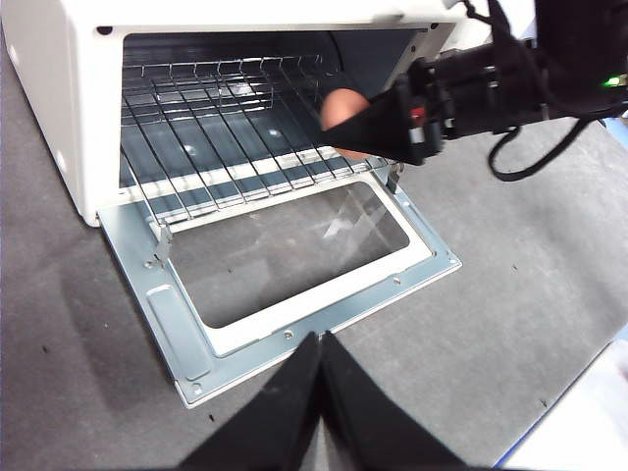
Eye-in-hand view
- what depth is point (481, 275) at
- Approximately 51.5 cm.
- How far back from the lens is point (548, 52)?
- Approximately 26.9 cm.
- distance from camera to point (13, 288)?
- Approximately 32.2 cm.
